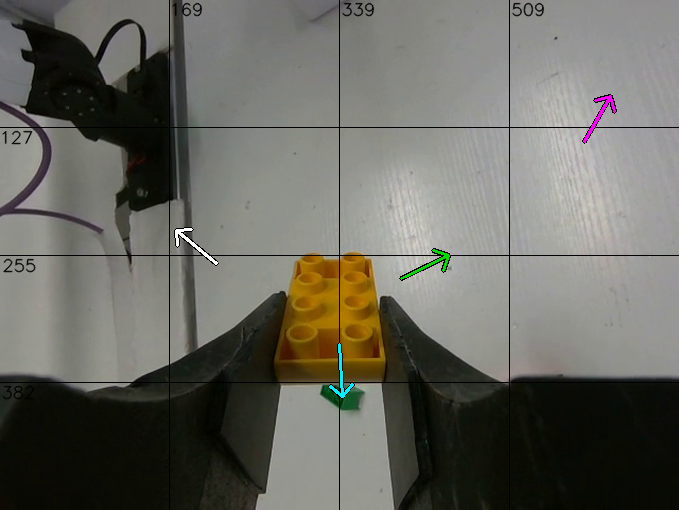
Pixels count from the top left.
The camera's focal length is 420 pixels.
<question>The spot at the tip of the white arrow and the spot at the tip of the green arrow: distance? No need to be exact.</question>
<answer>That's roughly 0.31 m.</answer>
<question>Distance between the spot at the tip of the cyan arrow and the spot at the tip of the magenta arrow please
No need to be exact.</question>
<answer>Roughly 0.30 m in a straight line.</answer>
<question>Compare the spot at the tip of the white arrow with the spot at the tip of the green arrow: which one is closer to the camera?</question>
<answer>Looks like the spot at the tip of the green arrow.</answer>
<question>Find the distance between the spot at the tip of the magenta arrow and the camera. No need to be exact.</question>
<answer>Depth: 0.29 m.</answer>
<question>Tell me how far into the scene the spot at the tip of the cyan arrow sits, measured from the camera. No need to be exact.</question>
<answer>It's about 0.34 m away.</answer>
